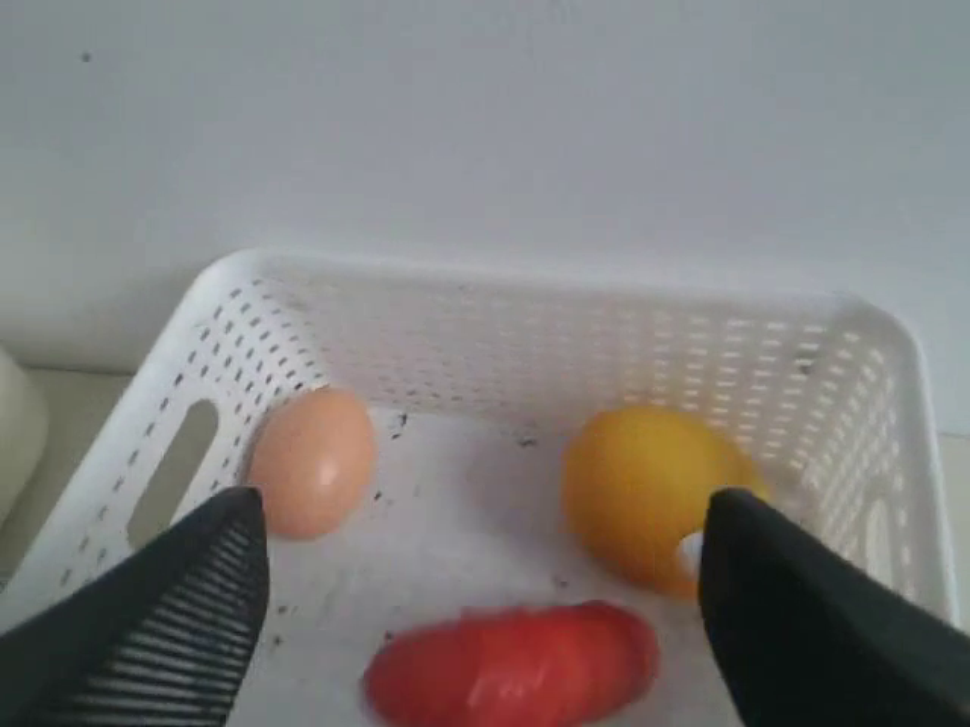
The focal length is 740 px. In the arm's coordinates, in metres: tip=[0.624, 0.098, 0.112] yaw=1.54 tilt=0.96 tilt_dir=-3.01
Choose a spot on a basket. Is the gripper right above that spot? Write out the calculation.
Basket: at (479, 367)
Where the gripper would land: (563, 666)
Gap right in the picture ≈ -0.024 m
Gap up in the picture ≈ 0.099 m
Picture right, in the arm's axes = (cos(yaw), sin(yaw)) = (cos(1.54), sin(1.54)) = (0.031, 1.000)
Picture up, in the arm's axes = (-sin(yaw), cos(yaw)) = (-1.000, 0.031)
Move = gap right · picture right + gap up · picture up = -0.024 · (0.031, 1.000) + 0.099 · (-1.000, 0.031) = (-0.100, -0.021) m
Goal = tip + move = (0.624, 0.098) + (-0.100, -0.021) = (0.524, 0.077) m
Length of the move = √((-0.100)² + (-0.021)²) = 0.102 m
Lined up (within 0.02 m)? 0.102 ≥ 0.02, so no
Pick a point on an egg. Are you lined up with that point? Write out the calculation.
Egg: at (314, 453)
Where the gripper would land: (563, 666)
Gap right in the picture ≈ -0.081 m
Gap up in the picture ≈ 0.070 m
Picture right, in the arm's axes = (cos(yaw), sin(yaw)) = (cos(1.54), sin(1.54)) = (0.031, 1.000)
Picture up, in the arm's axes = (-sin(yaw), cos(yaw)) = (-1.000, 0.031)
Move = gap right · picture right + gap up · picture up = -0.081 · (0.031, 1.000) + 0.070 · (-1.000, 0.031) = (-0.073, -0.079) m
Goal = tip + move = (0.624, 0.098) + (-0.073, -0.079) = (0.551, 0.019) m
Length of the move = √((-0.073)² + (-0.079)²) = 0.108 m
Lined up (within 0.02 m)? 0.108 ≥ 0.02, so no
